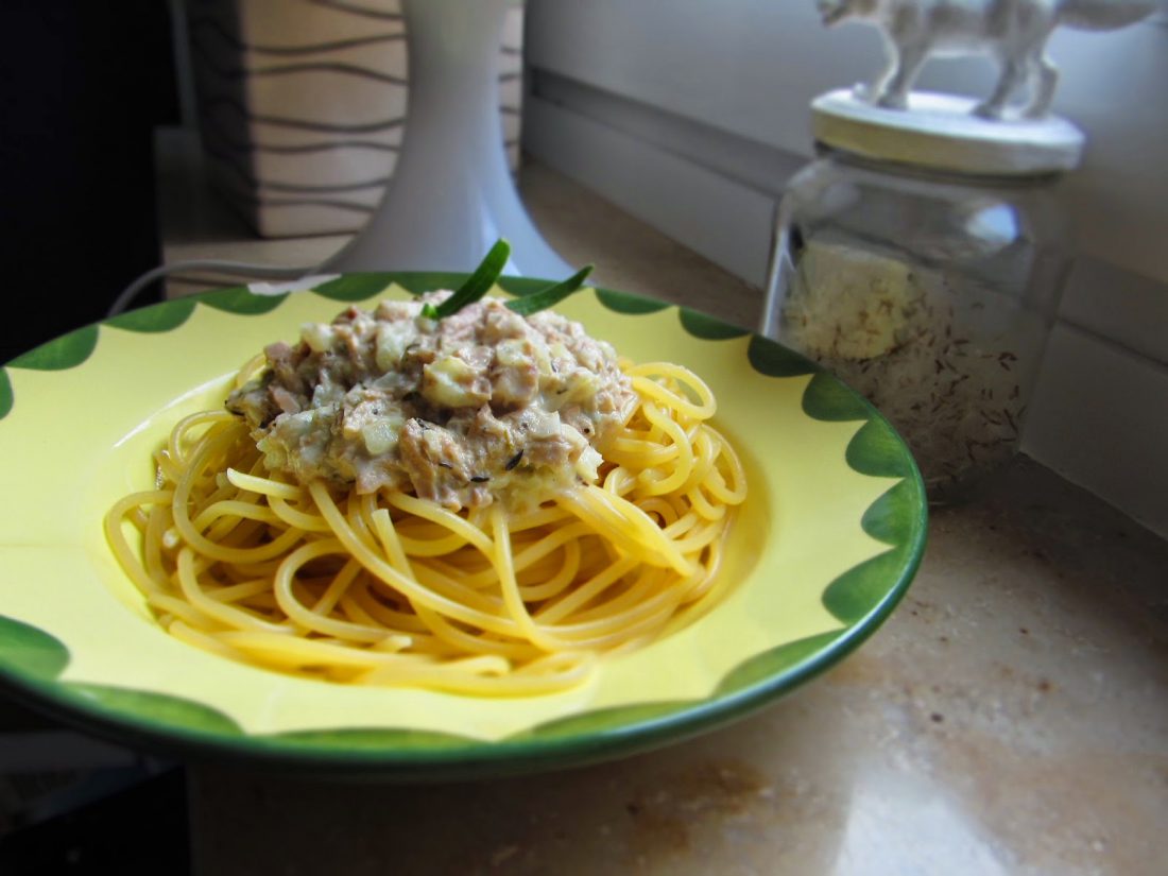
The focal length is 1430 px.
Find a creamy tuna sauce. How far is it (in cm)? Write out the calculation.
Position in the image: (441, 404)
Endpoints: (226, 404), (633, 404)
Apparent span = 633 − 226 = 407 px
Actual span ≈ 11.5 cm
Distance = focal length × actual span / apparent span = 1430 × 11.5 / 407 = 40.4 cm
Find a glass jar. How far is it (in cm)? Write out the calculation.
Position in the image: (924, 298)
Endpoints: (822, 143), (1015, 452)
Apparent span = √((1015 − 822)² + (452 − 143)²) = 364 px
Actual span ≈ 11.4 cm
Distance = focal length × actual span / apparent span = 1430 × 11.4 / 364 = 44.8 cm
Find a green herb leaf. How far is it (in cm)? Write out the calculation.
Position in the image: (549, 294)
Endpoints: (515, 311), (591, 272)
Apparent span = √((591 − 515)² + (311 − 272)²) = 85 px
Actual span ≈ 2.7 cm
Distance = focal length × actual span / apparent span = 1430 × 2.7 / 85 = 45.4 cm
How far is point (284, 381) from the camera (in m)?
0.425
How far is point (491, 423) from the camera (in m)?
0.397
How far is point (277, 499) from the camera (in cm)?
41.0
